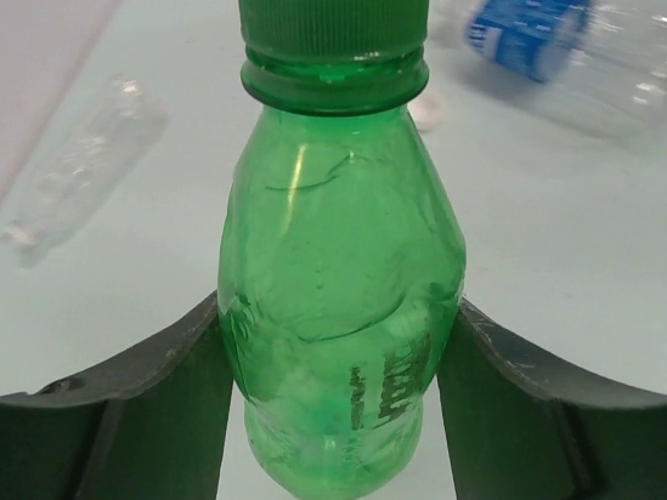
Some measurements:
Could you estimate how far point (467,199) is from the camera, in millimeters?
~346 millimetres
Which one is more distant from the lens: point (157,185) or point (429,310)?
point (157,185)
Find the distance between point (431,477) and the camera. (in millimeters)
~285 millimetres
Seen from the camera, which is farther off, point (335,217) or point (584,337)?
point (584,337)
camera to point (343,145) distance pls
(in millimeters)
~82 millimetres
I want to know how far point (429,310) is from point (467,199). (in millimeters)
~258 millimetres
